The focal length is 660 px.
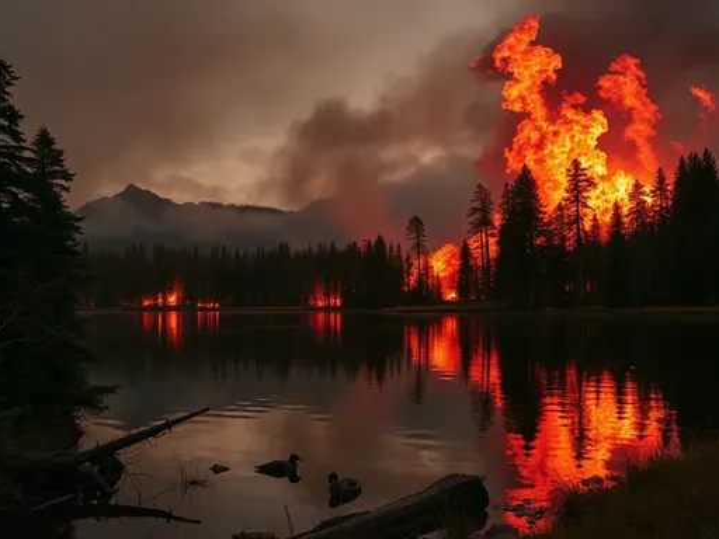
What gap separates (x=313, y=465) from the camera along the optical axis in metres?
20.1

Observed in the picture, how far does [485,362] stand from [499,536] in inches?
1357

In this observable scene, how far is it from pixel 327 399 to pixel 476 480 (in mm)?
18561

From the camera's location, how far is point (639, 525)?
7.23 m

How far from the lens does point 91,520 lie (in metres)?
16.1

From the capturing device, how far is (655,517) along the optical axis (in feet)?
24.5

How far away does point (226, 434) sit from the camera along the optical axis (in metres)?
24.9

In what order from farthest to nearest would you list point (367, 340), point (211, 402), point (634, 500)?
point (367, 340), point (211, 402), point (634, 500)

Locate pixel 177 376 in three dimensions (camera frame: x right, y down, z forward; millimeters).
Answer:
(-11336, 6739, 42495)

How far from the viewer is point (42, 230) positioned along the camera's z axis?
23.1 meters

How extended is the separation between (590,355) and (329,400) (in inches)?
872

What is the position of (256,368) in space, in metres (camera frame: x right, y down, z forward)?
(-6.93, 6.71, 45.51)

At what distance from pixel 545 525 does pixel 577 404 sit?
17282 millimetres

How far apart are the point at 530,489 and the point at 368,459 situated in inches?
226

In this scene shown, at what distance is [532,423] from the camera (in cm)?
2454

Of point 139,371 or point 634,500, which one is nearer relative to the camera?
point 634,500

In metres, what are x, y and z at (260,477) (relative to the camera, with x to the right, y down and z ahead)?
(-2.79, 5.91, 19.05)

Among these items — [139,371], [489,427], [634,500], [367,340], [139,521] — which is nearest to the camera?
[634,500]

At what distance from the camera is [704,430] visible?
2092 cm

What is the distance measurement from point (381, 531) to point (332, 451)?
991 centimetres

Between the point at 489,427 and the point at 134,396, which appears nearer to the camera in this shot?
the point at 489,427

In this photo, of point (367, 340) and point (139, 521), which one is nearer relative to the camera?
point (139, 521)

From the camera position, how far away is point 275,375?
41809 mm
